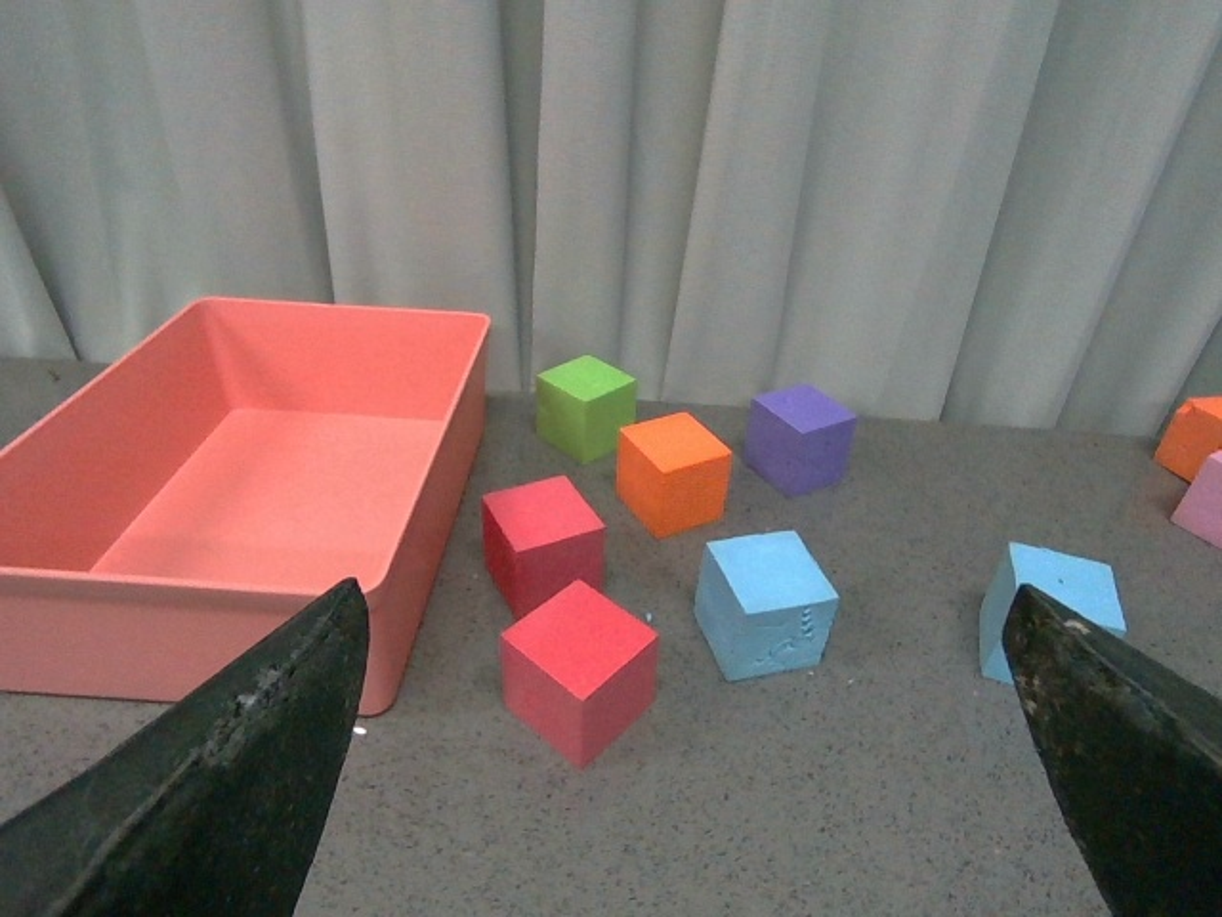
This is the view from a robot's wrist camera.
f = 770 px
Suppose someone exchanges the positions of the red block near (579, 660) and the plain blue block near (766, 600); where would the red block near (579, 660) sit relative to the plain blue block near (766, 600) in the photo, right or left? right
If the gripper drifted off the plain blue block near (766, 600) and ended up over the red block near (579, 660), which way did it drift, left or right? left
